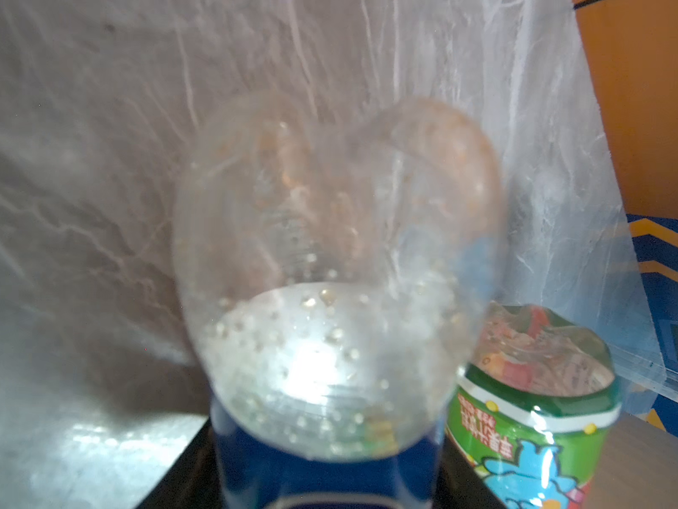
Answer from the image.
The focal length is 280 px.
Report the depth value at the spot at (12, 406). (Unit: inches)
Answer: That's 2.5 in.
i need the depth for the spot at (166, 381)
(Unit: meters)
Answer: 0.083 m, roughly.
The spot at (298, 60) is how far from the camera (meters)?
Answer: Depth: 0.080 m.
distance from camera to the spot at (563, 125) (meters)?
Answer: Roughly 0.164 m from the viewpoint.
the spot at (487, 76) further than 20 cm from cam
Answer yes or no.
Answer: No.
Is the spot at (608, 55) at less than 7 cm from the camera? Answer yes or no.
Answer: No.
